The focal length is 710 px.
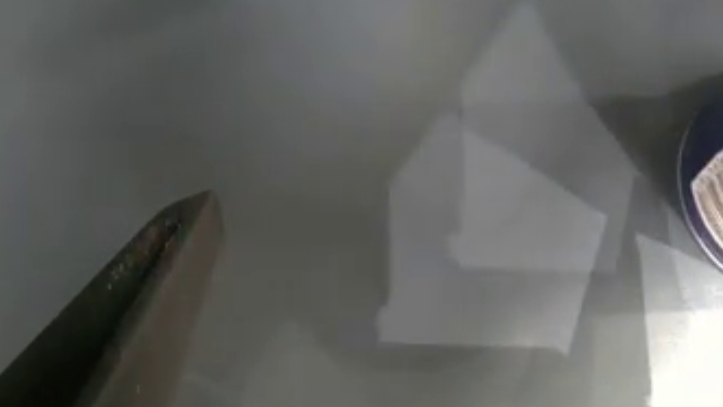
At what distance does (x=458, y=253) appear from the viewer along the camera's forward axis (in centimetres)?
19.0

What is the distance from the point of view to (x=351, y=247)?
196 mm

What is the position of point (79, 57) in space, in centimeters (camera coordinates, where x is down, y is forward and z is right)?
(-4.2, 22.4, -8.2)

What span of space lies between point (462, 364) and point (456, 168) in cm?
5.3

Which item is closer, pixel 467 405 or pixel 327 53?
pixel 467 405

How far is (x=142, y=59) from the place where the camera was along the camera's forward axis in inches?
8.66

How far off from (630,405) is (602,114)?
7.8 centimetres

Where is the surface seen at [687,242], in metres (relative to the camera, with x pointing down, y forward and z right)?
(0.010, 0.179, 0.086)

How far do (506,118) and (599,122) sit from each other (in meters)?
0.025

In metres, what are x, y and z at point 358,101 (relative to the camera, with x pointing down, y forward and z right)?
(-0.028, 0.204, 0.000)

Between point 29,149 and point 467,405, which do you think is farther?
point 29,149

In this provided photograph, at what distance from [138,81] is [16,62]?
40 mm

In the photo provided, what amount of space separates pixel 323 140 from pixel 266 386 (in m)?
0.069

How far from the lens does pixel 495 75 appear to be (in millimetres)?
199

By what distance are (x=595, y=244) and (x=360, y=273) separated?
63mm

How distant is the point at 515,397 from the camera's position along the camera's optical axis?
0.178 m

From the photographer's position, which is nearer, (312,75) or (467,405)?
(467,405)

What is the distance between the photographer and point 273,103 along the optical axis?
0.209m

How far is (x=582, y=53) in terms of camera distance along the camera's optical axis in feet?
0.642

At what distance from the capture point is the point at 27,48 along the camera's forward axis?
0.228 metres

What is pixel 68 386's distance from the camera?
0.288ft
